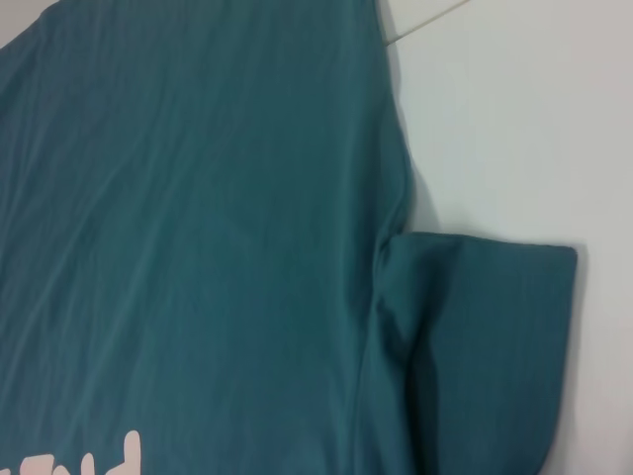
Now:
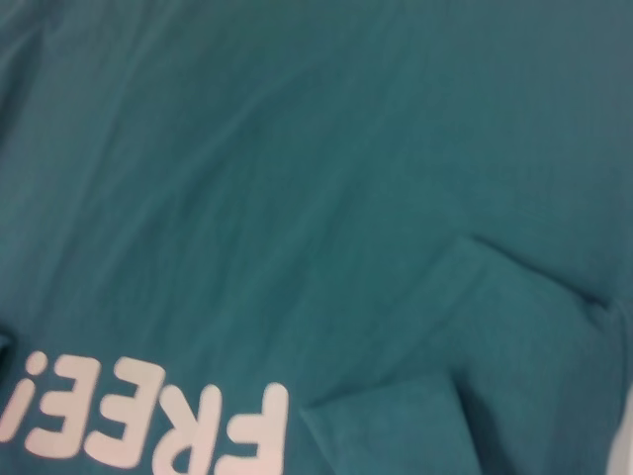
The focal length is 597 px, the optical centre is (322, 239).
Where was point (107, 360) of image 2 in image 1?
[15, 465]
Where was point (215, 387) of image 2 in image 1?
[88, 454]
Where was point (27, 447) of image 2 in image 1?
out of view
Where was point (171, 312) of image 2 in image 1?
[54, 404]
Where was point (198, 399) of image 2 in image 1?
[79, 470]
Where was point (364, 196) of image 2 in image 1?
[178, 246]
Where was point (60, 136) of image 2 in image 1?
out of view
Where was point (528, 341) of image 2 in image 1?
[302, 311]
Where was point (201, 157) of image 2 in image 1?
[64, 268]
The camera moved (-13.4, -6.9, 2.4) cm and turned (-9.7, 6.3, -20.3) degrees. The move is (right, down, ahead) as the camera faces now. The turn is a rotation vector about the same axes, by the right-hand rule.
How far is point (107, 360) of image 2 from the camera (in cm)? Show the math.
Match in image 1: (15, 465)
Lens distortion: small
With the camera's turn undone = (15, 465) rotated by (9.7, -6.3, 20.3) degrees = (-105, 235)
Shift in x = -105 - 107 = -212 px
Pixels from centre = -105 - 322 = -427 px
Depth = (focal length * move right - pixels from centre * move ahead) / shift = (597 * (-13.4) - (-427) * 2.4) / (-212) = (-7999.8 - (-1024.8)) / (-212) = -6975 / (-212) = 32.9 cm
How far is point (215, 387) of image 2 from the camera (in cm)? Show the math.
Match in image 1: (88, 454)
Lens distortion: small
With the camera's turn undone = (88, 454) rotated by (9.7, -6.3, 20.3) degrees = (-26, 250)
Shift in x = -26 - 215 = -241 px
Pixels from centre = -26 - 322 = -348 px
Depth = (focal length * move right - pixels from centre * move ahead) / shift = (597 * (-13.4) - (-348) * 2.4) / (-241) = (-7999.8 - (-835.2)) / (-241) = -7164.6 / (-241) = 29.7 cm
